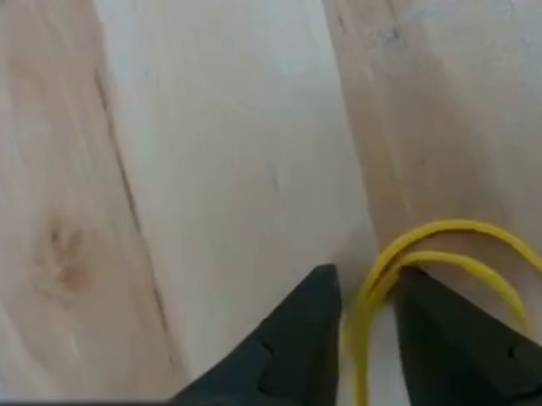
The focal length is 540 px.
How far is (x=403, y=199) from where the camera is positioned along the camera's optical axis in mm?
72

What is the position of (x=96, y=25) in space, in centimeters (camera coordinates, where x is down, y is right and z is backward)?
(-2.3, -2.3, -7.2)

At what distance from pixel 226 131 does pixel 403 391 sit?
0.151 ft

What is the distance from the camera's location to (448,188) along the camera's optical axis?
71mm

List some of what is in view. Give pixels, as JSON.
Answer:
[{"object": "thin yellow rubber band", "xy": [454, 261]}]

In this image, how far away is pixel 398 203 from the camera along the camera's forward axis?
7.3cm

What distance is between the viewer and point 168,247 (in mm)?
78

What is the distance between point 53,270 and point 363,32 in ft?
0.185

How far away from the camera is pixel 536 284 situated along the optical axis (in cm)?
7.4

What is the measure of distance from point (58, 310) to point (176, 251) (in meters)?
0.023

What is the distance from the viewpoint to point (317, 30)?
0.221 feet

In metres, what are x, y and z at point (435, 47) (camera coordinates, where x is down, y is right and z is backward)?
(-0.020, 0.021, -0.067)

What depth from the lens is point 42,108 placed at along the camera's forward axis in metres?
0.076

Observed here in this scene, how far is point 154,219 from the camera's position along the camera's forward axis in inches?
3.00
